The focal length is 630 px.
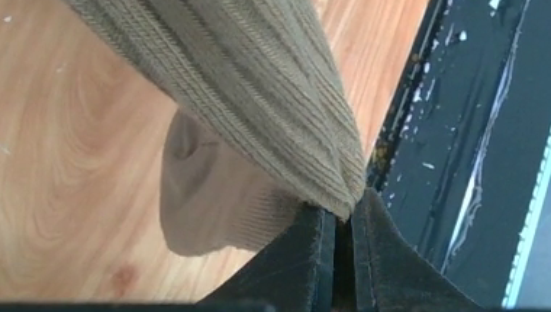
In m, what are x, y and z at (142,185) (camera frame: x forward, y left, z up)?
(0.384, 0.077, -0.016)

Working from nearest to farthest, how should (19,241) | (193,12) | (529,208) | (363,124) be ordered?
(193,12)
(19,241)
(363,124)
(529,208)

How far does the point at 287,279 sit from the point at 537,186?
1.380 ft

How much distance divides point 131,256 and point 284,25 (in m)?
0.292

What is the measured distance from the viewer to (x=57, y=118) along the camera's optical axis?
0.375 meters

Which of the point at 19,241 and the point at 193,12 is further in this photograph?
the point at 19,241

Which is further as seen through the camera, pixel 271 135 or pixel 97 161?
pixel 97 161

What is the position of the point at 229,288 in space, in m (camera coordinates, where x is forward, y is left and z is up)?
(0.086, 0.006, -0.018)

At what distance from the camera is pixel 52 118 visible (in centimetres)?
37.4

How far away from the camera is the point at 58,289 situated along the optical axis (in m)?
0.366

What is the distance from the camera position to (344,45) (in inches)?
16.92

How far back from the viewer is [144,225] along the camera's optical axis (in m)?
0.382

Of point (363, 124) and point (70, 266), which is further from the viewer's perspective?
point (363, 124)

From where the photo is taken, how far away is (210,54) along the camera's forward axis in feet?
0.347

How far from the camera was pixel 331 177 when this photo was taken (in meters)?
0.122

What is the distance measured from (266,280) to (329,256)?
13 mm

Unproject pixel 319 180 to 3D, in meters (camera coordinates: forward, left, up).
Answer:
(0.120, -0.009, -0.005)

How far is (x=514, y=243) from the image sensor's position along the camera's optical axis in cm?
44.8

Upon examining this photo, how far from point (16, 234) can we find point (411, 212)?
9.59 inches

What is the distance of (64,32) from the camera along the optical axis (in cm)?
38.0

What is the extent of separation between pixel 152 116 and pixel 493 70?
10.02 inches

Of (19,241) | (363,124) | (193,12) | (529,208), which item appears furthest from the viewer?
(529,208)

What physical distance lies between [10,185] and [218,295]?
0.313 metres
